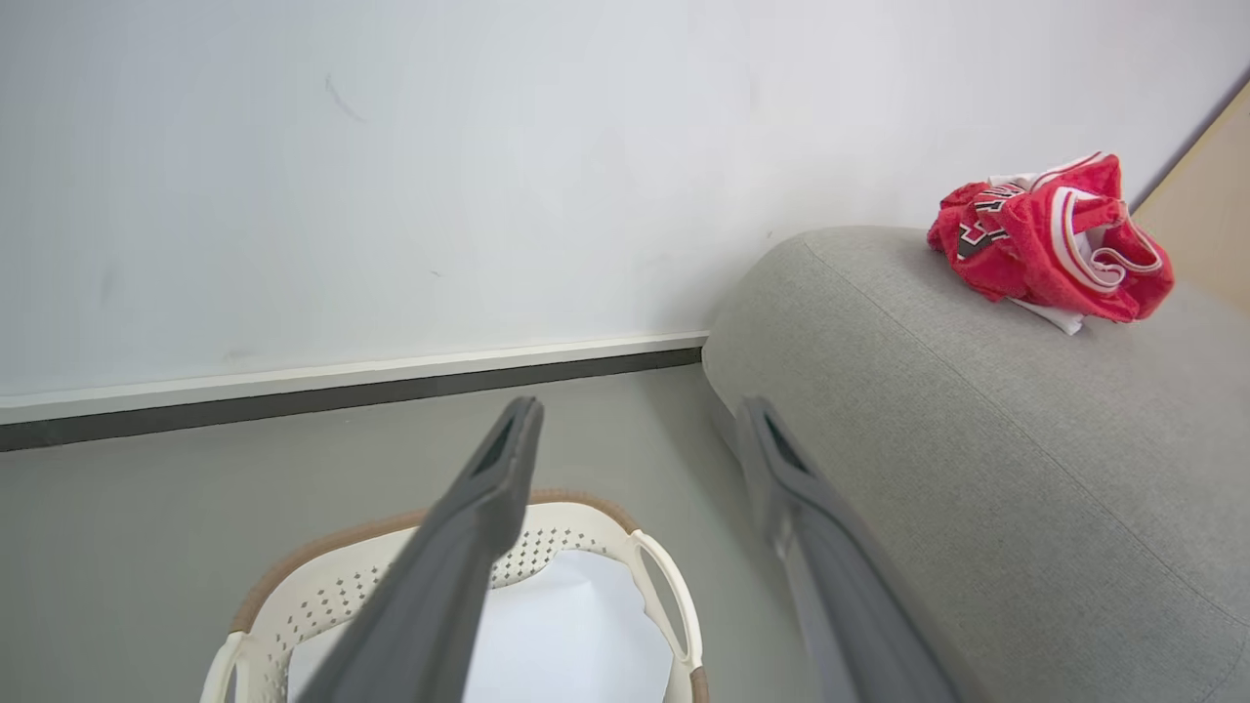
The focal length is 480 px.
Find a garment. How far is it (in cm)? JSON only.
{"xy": [1035, 232], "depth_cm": 40.5}
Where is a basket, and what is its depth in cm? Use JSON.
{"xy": [310, 594], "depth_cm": 33.8}
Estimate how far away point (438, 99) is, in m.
0.415
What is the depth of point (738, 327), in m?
0.593
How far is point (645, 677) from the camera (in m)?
0.378
